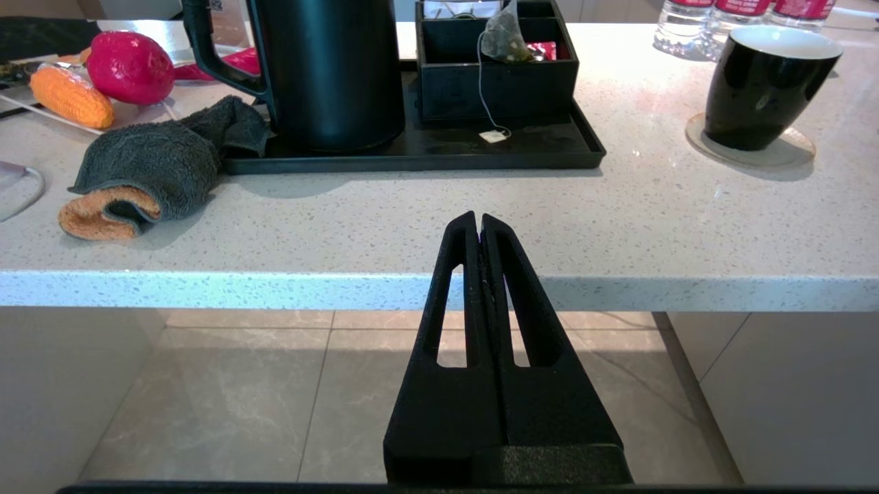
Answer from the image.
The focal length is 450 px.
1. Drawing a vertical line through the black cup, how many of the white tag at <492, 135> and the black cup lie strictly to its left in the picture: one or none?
One.
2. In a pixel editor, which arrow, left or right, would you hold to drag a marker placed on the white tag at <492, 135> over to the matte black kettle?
Left.
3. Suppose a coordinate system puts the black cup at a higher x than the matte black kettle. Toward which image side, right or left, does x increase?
Right.
